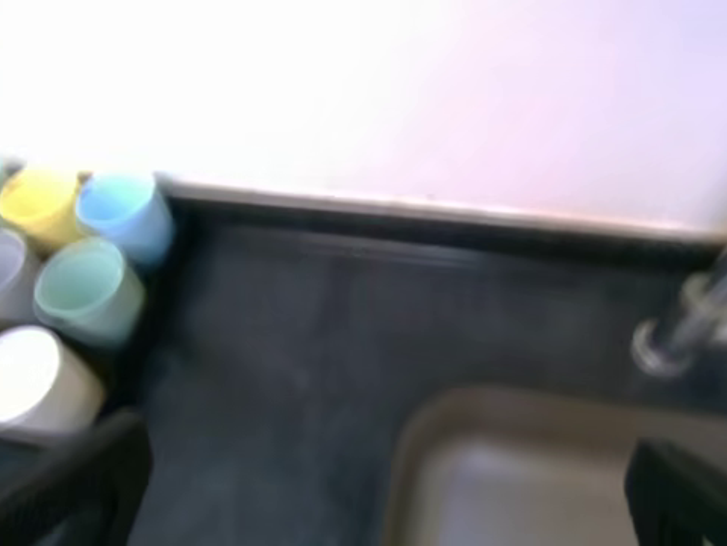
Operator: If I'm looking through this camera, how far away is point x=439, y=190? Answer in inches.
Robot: 17.8 in.
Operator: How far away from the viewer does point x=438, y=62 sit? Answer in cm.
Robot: 34.3 cm.
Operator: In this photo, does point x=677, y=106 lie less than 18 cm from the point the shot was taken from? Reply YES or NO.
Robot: NO.
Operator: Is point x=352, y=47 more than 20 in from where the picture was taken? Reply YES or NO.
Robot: NO.
